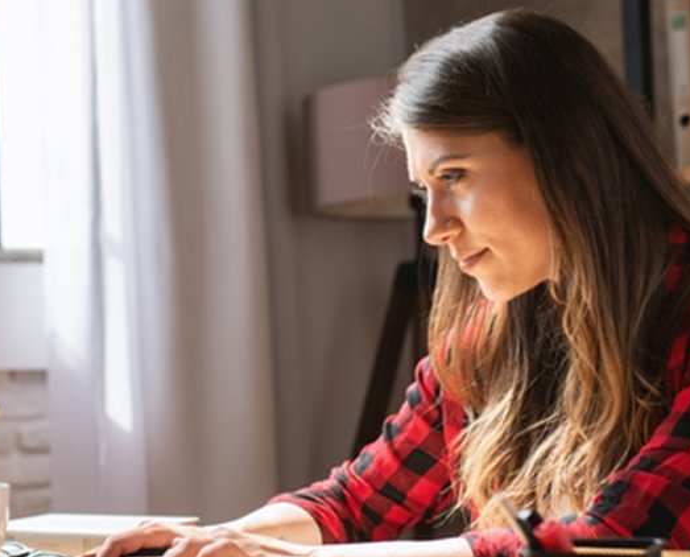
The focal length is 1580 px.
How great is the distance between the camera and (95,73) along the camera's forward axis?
2.89 meters

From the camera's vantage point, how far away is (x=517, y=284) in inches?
61.5

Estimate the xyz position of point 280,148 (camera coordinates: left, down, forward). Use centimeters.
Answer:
(13, -26, 320)

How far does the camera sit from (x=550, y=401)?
1589mm

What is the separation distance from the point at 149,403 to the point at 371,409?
470mm

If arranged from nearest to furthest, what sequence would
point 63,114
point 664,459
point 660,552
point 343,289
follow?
point 660,552
point 664,459
point 63,114
point 343,289

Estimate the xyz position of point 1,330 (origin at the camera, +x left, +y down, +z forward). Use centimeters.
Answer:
(61, 9, 282)

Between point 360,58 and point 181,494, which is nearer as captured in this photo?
point 181,494

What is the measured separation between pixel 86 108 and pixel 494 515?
63.2 inches

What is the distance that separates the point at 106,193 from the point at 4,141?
0.99 ft

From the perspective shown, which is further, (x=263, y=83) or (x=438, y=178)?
(x=263, y=83)

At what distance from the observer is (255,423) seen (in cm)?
299

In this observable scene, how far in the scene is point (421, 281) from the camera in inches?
106

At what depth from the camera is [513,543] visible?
1223 millimetres

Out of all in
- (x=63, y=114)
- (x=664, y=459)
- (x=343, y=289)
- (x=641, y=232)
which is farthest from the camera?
(x=343, y=289)

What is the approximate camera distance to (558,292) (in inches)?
60.5

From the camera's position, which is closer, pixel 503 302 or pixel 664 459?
pixel 664 459

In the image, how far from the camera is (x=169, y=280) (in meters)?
2.89

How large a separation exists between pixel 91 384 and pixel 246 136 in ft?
1.84

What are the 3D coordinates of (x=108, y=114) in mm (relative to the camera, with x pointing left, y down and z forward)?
(424, -295, 2856)

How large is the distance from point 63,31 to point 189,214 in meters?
0.40

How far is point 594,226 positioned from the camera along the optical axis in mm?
1495

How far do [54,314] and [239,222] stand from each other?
398 mm
